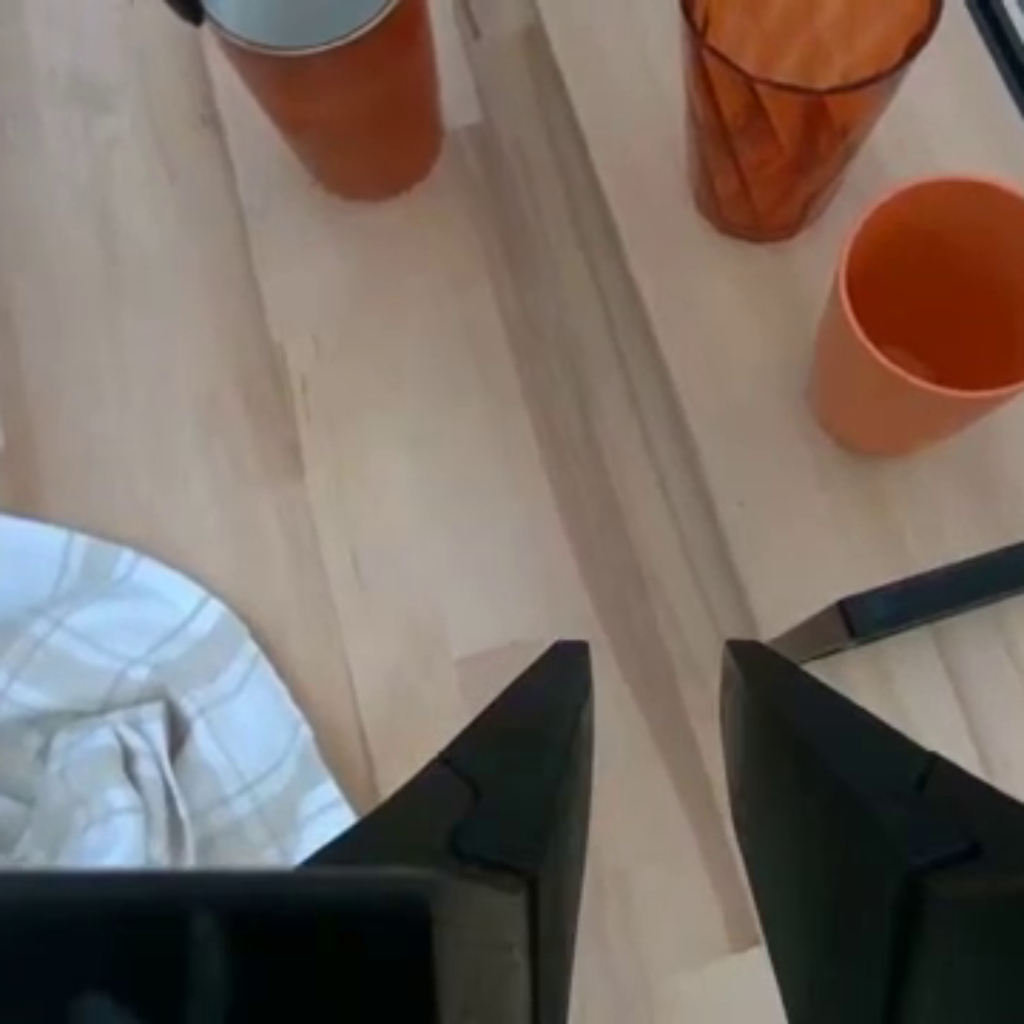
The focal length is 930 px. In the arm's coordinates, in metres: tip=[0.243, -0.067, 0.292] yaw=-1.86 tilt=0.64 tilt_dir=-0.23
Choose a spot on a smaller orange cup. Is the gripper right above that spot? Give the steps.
Smaller orange cup: at (951, 322)
Going straight down, the gripper lands at: (638, 757)
Error right in the picture ≈ 0.122 m
Error up in the picture ≈ 0.162 m
Picture right, in the arm's axes = (cos(yaw), sin(yaw)) = (cos(-1.86), sin(-1.86)) = (-0.285, -0.958)
Picture up, in the arm's axes = (-sin(yaw), cos(yaw)) = (0.958, -0.285)
Move = error right · picture right + error up · picture up = 0.122 · (-0.285, -0.958) + 0.162 · (0.958, -0.285) = (0.120, -0.163) m
Goal = tip + move = (0.243, -0.067) + (0.120, -0.163) = (0.363, -0.230) m
Distance to move = √(0.120² + (-0.163)²) = 0.202 m
Lined up (within 0.02 m)? 0.202 ≥ 0.02, so no
